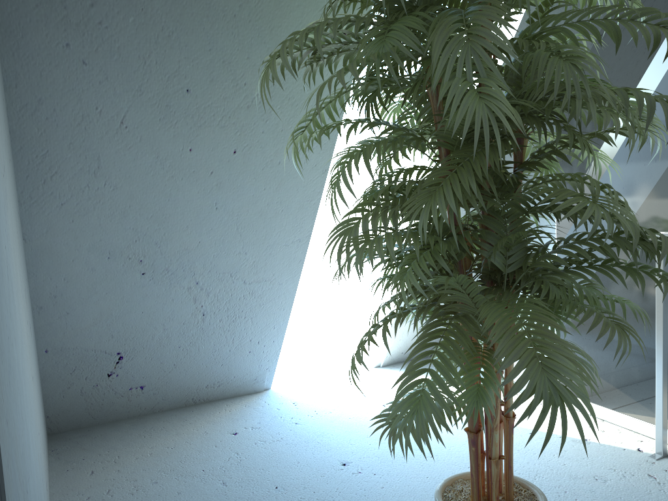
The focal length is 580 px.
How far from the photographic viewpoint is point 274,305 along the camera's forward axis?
277 centimetres

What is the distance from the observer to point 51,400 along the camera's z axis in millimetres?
2585

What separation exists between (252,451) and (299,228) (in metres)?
0.96

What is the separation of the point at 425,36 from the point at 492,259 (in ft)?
1.76

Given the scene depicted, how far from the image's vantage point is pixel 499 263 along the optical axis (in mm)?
1323

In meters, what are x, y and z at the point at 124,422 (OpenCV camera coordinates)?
(-1.03, 0.84, 2.84)

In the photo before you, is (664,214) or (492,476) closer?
(492,476)

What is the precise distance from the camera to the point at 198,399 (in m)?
3.02

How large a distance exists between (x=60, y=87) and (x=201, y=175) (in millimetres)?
560

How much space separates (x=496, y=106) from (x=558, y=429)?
1.92m

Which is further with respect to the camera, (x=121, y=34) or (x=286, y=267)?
(x=286, y=267)

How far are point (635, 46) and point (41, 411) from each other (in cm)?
270

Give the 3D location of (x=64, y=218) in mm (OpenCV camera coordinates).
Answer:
(-936, -112, 2011)

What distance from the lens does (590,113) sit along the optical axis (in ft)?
3.53

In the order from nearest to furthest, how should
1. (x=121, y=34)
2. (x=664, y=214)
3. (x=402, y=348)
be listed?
1. (x=121, y=34)
2. (x=664, y=214)
3. (x=402, y=348)

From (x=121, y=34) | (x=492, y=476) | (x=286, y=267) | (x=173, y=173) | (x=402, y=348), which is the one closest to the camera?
(x=492, y=476)

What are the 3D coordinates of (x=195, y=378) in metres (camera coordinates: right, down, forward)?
(-0.69, 0.64, 2.89)

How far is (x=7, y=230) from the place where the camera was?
1.18 m

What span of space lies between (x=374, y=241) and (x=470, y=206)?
1.03ft

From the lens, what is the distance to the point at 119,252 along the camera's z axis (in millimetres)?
2198

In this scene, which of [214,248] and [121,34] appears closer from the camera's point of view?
[121,34]

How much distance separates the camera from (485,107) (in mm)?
1011

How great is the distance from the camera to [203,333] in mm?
2694
